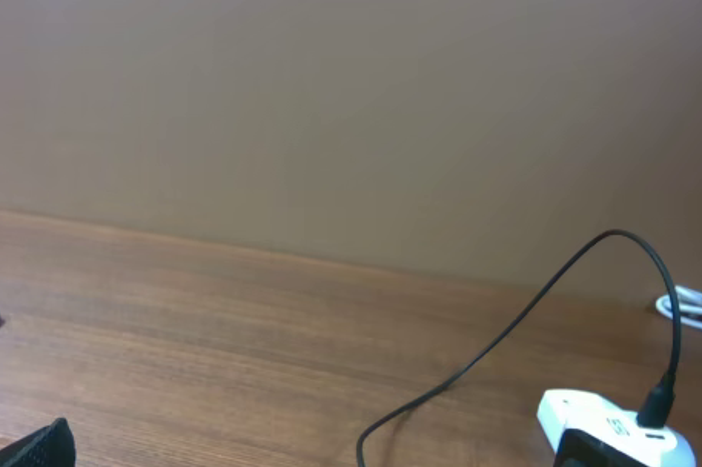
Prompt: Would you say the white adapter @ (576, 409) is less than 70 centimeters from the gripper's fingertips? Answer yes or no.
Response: yes

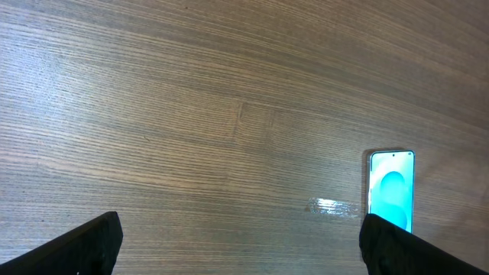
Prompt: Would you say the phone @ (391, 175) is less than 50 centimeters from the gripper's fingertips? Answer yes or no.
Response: yes

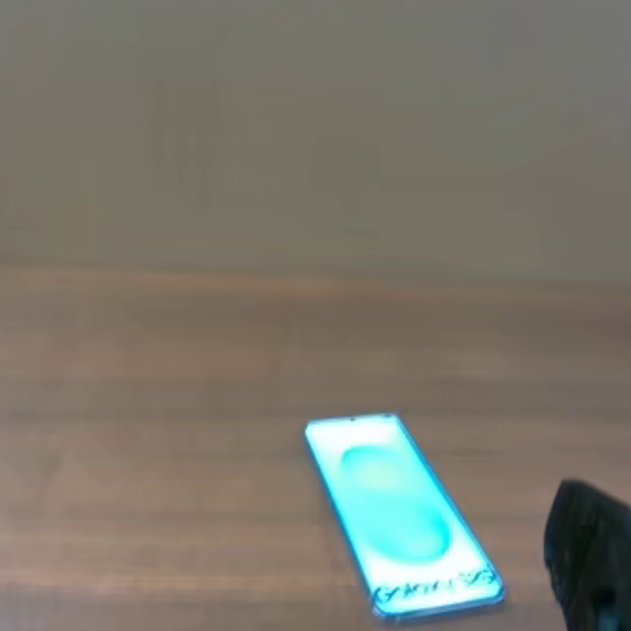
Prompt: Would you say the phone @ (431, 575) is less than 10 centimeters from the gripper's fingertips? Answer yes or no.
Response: no

